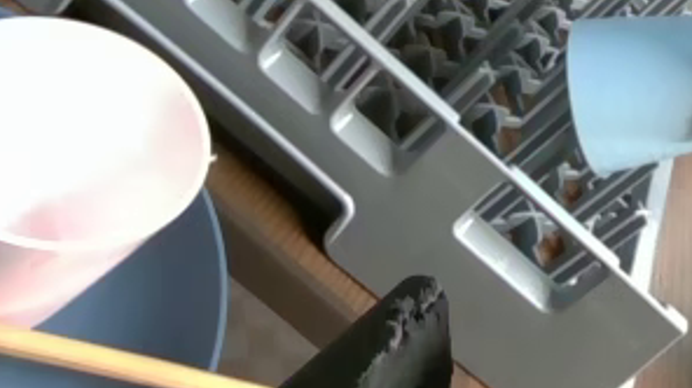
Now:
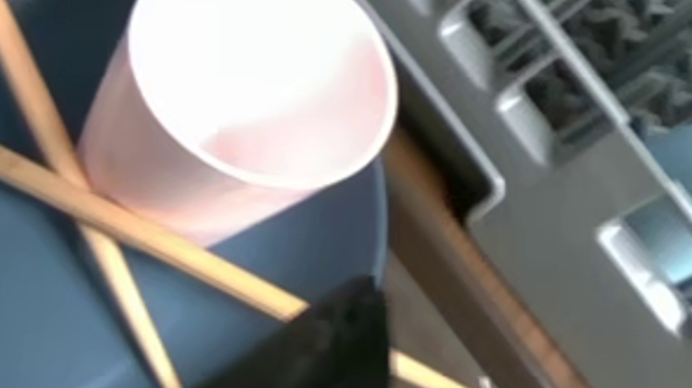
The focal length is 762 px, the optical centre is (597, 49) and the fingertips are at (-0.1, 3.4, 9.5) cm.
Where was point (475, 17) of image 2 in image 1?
[304, 41]
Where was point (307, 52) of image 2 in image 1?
[108, 113]
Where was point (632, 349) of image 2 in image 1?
[506, 331]
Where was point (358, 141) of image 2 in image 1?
[176, 190]
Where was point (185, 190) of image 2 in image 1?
out of view
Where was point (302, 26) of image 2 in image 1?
[97, 88]
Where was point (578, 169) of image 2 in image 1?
[422, 173]
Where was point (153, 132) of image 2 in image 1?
out of view
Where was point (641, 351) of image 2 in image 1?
[515, 331]
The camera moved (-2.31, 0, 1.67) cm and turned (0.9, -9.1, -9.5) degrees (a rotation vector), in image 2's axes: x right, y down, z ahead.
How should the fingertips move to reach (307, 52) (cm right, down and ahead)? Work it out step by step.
Match in image 1: (108, 113)
Lens distortion: too large to triangulate
Estimated depth: about 24.1 cm
Right of the camera = (x - centre x) * depth / focal length = (307 - 597) * 24.1 / 762 = -9.2 cm
Down from the camera = (y - centre y) * depth / focal length = (52 - 49) * 24.1 / 762 = 0.1 cm
From the fingertips = (right, down, depth) - fingertips = (-9.2, 0.1, 24.1) - (-0.1, 3.4, 9.5) = (-9.1, -3.3, 14.6) cm
Between the fingers? no
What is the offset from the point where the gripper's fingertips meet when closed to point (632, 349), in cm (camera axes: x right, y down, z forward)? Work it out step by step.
Match in image 1: (506, 331)
Lens distortion: small
Corrected for the turn = (506, 331) rotated by (-0.9, 9.1, 9.5) degrees = (581, 333)
Shift in x = 581 - 632 = -51 px
Pixels from centre = 581 - 597 = -16 px
Depth = (focal length * move right - pixels from centre * move ahead) / shift = (762 * (-2.31) - (-16) * 1.67) / (-51) = (-1760.22 - (-26.72)) / (-51) = -1733.5 / (-51) = 34.0 cm
Right of the camera = (x - centre x) * depth / focal length = (632 - 597) * 34.0 / 762 = 1.6 cm
Down from the camera = (y - centre y) * depth / focal length = (349 - 49) * 34.0 / 762 = 13.4 cm
From the fingertips = (right, down, depth) - fingertips = (1.6, 13.4, 34.0) - (-0.1, 3.4, 9.5) = (1.7, 10.0, 24.5) cm
Between the fingers? no
